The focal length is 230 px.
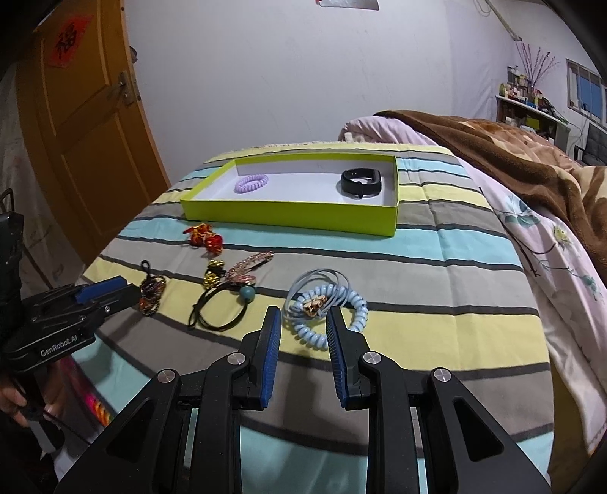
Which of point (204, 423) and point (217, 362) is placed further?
point (217, 362)

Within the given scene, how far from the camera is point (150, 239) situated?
29.5 cm

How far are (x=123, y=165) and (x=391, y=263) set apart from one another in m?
1.270

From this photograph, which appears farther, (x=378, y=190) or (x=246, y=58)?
(x=246, y=58)

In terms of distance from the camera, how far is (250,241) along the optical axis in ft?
0.815

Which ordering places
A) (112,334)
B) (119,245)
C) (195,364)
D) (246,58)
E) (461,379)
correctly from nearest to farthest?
(461,379)
(195,364)
(112,334)
(119,245)
(246,58)

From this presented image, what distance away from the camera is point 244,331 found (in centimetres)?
16.5

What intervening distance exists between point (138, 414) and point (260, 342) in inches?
2.21

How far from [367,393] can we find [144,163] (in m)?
1.230

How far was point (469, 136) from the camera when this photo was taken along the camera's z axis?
473 millimetres

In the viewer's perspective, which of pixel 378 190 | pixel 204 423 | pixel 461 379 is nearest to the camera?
pixel 204 423

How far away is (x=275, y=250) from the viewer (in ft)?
0.758

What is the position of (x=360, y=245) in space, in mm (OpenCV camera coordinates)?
(56, -9, 217)

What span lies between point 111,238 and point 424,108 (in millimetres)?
2315

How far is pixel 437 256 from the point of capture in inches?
7.48

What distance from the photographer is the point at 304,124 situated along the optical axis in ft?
4.148

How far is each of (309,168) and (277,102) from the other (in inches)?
43.21

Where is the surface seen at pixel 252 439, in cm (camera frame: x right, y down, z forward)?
(-2.9, 10.8, 10.4)

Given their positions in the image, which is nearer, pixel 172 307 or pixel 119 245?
pixel 172 307

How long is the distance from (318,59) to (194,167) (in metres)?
1.012

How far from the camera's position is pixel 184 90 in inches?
38.18

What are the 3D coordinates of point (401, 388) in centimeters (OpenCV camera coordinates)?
(3.2, 4.2, 6.1)

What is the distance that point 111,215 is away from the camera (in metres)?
1.025
